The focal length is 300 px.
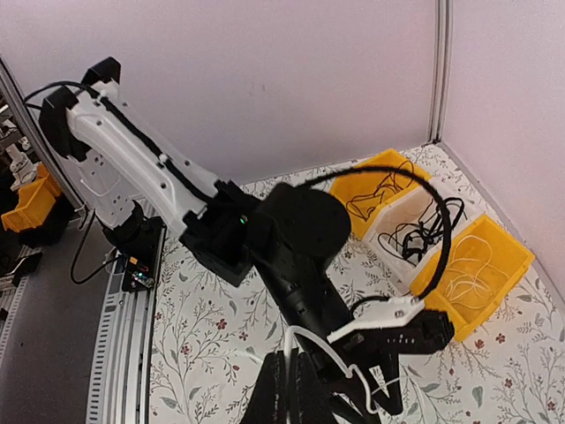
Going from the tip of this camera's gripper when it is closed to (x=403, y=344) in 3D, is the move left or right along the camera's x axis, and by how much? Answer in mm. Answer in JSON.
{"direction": "right", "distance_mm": 85}

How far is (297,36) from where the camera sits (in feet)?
1.815

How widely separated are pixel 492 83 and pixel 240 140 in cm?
58.4

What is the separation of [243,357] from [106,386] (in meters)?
0.263

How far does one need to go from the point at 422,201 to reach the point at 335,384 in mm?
406

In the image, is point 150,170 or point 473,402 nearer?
point 150,170

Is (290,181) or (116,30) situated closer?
(116,30)

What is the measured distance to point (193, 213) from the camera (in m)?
0.269

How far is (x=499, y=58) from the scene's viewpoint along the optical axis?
1.390ft

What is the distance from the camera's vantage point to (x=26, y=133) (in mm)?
551

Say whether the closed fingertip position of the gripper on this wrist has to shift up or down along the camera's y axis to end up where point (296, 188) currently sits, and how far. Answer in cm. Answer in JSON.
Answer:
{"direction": "up", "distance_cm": 6.9}

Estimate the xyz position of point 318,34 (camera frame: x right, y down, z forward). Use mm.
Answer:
(72, -367, 556)

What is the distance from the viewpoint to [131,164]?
10.18 inches

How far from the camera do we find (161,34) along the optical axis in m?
0.503

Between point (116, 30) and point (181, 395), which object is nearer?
point (181, 395)

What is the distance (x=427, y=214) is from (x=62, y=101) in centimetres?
60.7

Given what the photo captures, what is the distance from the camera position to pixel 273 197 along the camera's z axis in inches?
9.01

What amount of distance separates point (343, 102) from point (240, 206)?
1.620 ft

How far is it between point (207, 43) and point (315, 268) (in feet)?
1.734

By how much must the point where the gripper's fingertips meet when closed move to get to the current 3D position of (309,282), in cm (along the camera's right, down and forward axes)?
(1.9, 0.5, 14.1)

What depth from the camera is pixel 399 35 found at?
56.7 cm

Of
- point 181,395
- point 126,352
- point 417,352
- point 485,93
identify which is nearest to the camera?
point 417,352

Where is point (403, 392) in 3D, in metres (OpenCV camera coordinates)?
(0.166, 0.253, 0.342)

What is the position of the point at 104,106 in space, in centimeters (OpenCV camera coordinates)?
(-18.1, -10.5, 25.5)

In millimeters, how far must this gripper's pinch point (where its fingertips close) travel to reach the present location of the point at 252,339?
384

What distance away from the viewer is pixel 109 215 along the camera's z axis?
0.449m

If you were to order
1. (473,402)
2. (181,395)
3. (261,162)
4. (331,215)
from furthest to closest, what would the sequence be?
(261,162) > (181,395) > (473,402) > (331,215)
